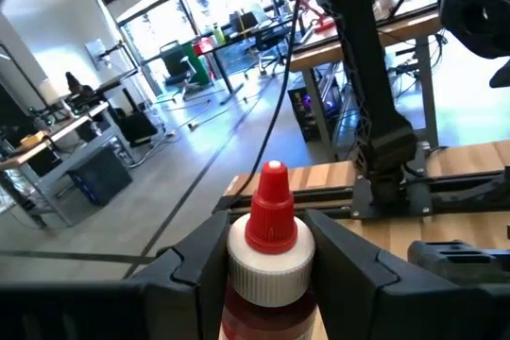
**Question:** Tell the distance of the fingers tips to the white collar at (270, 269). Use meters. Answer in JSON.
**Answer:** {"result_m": 0.028}

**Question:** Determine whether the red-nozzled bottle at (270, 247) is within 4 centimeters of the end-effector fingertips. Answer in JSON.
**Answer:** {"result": true}

